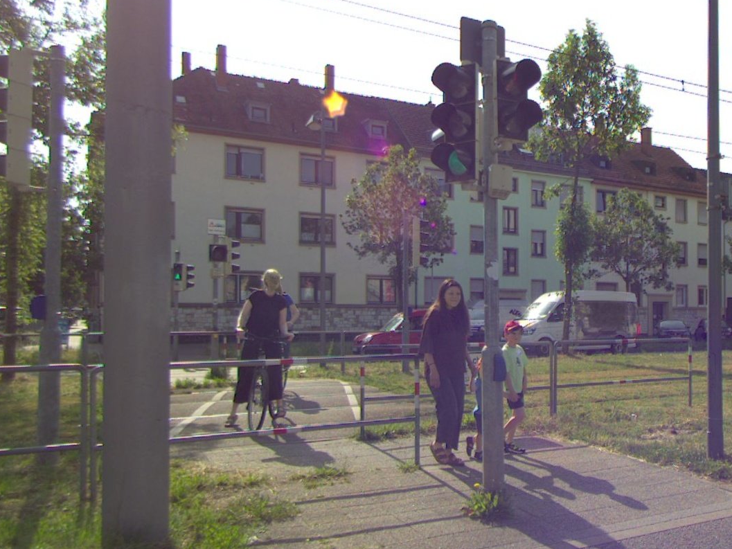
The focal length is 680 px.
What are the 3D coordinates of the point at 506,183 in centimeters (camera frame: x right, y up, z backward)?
(105, 65, -503)

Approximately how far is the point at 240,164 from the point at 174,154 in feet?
19.6

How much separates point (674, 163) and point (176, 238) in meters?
36.7

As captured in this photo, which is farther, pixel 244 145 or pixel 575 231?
pixel 244 145

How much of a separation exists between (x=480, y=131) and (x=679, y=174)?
167 ft

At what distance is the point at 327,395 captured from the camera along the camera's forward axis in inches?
413

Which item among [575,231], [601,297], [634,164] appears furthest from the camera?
[634,164]

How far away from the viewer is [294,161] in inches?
1498

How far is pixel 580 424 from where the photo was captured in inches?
292

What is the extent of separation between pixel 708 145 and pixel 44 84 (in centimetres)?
584

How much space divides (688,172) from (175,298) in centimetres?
3836

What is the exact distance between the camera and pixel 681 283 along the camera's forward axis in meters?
48.2

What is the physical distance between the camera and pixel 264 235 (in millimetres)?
37320

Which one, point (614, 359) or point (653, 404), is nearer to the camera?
point (653, 404)

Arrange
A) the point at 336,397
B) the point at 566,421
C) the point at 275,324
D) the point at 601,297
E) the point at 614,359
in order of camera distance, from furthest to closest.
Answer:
the point at 601,297 > the point at 614,359 > the point at 336,397 > the point at 275,324 > the point at 566,421

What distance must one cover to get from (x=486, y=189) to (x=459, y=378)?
83.9 inches

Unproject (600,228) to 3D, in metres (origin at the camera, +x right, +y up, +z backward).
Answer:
(12.16, 2.35, -34.12)

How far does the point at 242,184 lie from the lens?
3707 cm

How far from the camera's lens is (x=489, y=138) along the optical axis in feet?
16.2

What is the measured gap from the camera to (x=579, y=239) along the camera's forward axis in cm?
1914

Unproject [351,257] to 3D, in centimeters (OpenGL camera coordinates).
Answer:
(-70, 90, -3896)

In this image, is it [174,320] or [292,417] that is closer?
[292,417]

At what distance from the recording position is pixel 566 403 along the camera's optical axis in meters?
9.07
